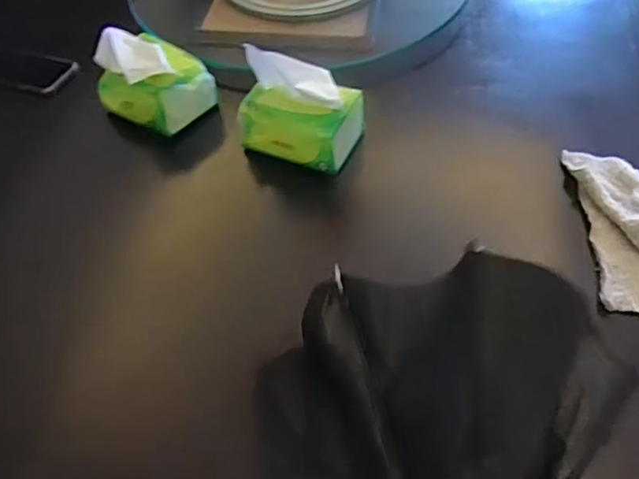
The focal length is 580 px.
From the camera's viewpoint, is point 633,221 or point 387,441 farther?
point 633,221

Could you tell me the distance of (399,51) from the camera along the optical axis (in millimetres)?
897

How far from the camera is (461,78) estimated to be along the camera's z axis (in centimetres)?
87.5

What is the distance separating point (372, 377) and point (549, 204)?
419 mm

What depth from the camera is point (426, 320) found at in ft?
1.180

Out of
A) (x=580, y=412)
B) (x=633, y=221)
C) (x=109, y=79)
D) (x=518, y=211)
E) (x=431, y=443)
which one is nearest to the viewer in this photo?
(x=431, y=443)

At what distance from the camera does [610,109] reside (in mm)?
786

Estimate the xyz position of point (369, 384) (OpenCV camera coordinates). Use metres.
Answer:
(0.033, 0.096, 0.380)

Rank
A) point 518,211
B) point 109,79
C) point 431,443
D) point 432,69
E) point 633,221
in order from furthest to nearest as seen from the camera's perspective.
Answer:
point 432,69
point 109,79
point 518,211
point 633,221
point 431,443

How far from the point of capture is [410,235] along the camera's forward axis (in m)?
0.741

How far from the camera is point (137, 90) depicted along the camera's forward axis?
2.572 ft

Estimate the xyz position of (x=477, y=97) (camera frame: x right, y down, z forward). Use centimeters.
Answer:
(23.7, -21.2, 84.9)

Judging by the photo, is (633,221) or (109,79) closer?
(633,221)

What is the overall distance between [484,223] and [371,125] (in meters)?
0.233

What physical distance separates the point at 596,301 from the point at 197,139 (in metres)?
0.567

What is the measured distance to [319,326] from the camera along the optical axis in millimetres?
416

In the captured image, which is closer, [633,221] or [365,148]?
[633,221]

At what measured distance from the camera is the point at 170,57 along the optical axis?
30.57 inches

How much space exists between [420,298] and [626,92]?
0.628 meters

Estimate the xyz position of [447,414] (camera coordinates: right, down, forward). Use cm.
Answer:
(7.4, 10.1, 32.9)

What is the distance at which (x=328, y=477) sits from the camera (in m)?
0.381

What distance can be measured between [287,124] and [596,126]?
0.421m

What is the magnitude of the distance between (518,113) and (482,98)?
6.0 centimetres
